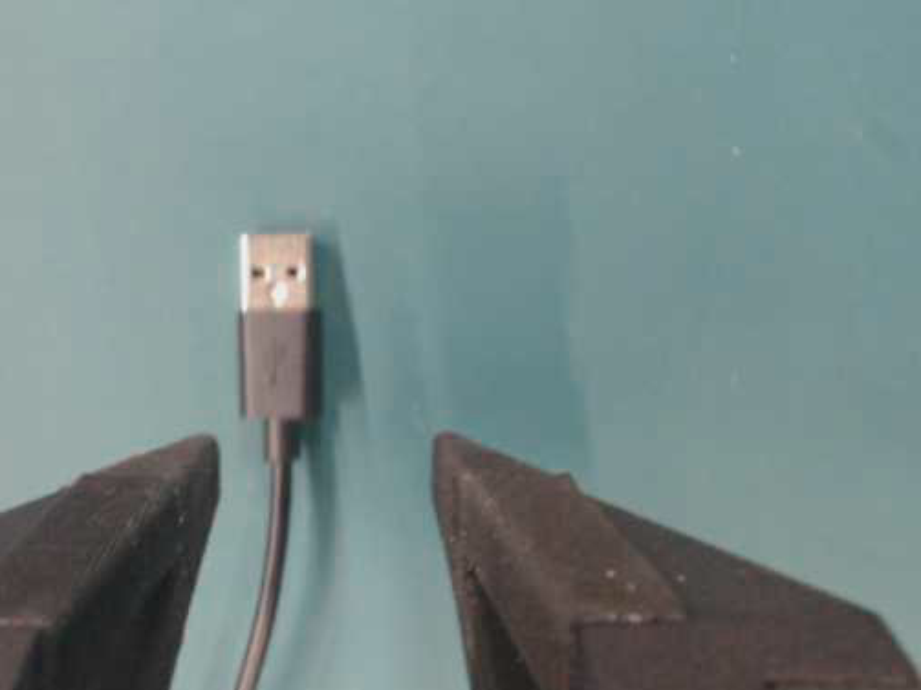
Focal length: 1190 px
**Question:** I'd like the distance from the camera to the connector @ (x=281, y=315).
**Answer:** 20.4 cm

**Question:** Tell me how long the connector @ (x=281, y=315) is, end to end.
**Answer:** 3.2 cm

